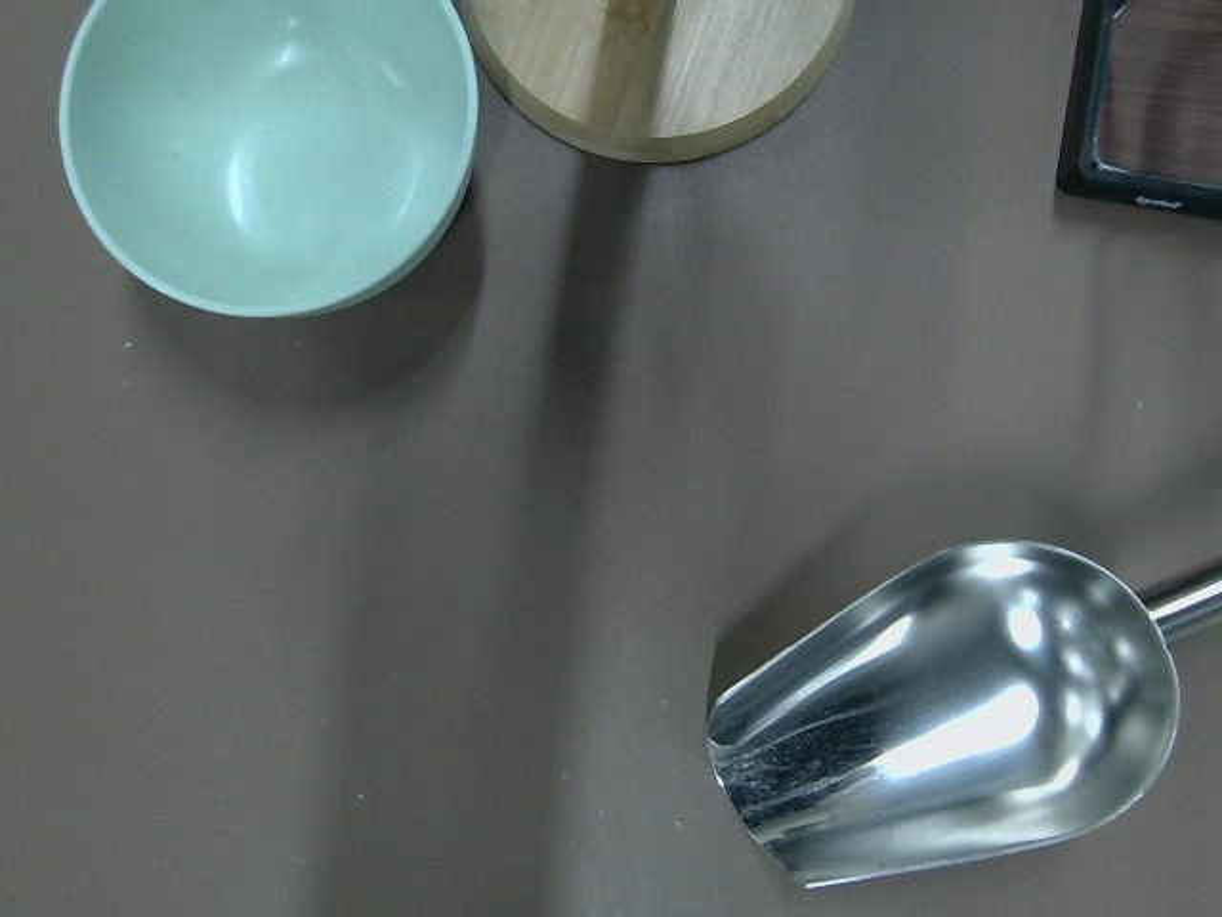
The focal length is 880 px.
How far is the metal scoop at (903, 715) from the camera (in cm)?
27.8
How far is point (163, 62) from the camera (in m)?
0.305
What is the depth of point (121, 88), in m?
0.295
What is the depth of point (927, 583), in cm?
28.7
